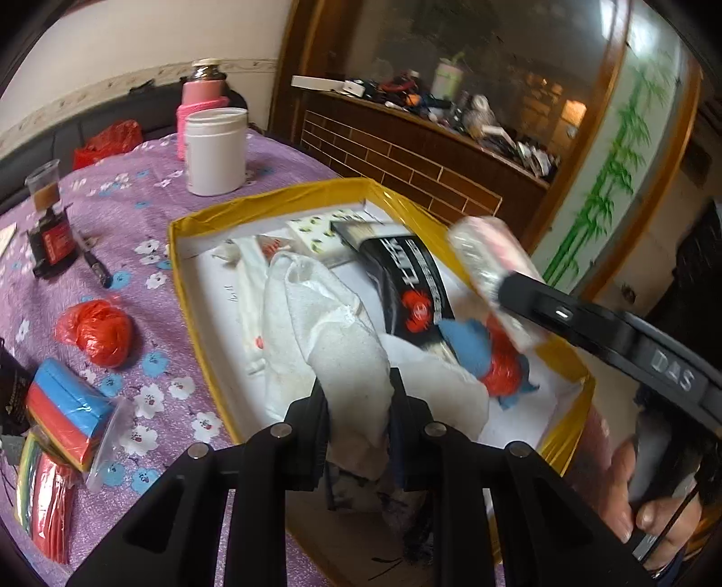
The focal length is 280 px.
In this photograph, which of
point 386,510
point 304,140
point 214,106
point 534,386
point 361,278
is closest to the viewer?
point 386,510

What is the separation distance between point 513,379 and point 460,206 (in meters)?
0.75

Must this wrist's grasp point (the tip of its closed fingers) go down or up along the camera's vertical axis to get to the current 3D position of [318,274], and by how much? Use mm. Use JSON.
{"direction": "up", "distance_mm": 49}

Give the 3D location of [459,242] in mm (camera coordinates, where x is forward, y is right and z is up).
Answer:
(154, 59, 36)

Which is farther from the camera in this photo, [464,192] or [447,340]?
[464,192]

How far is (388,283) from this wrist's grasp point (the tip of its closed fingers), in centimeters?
7.8

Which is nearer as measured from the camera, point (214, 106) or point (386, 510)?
point (386, 510)

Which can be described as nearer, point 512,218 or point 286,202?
point 286,202

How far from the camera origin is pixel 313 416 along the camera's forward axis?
84mm

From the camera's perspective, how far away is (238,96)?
1.09 m

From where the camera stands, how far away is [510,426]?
6.83 inches

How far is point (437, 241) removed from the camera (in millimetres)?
269

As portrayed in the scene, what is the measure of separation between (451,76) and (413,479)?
1.17m

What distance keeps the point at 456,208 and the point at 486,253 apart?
75.0 cm

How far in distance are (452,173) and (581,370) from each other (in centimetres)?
74.1

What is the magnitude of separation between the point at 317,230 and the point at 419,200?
731 millimetres

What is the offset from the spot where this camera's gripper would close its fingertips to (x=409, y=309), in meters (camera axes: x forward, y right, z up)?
(0.053, 0.033, 0.030)

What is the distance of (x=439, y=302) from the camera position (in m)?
0.20

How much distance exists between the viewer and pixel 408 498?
0.379 ft

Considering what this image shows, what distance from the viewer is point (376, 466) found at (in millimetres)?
102

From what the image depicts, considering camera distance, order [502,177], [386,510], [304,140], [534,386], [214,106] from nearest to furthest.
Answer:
[386,510], [534,386], [214,106], [502,177], [304,140]

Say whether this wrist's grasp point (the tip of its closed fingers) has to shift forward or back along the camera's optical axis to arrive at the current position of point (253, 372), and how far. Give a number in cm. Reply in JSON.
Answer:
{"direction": "forward", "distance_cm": 3.5}

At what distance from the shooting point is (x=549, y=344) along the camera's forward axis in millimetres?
199

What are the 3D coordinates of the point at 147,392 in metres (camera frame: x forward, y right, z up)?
(0.136, -0.139, -0.058)

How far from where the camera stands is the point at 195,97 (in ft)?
0.97

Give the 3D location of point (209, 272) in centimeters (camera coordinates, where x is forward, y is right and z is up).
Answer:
(21.3, -12.9, 2.6)

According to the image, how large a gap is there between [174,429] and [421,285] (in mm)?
189
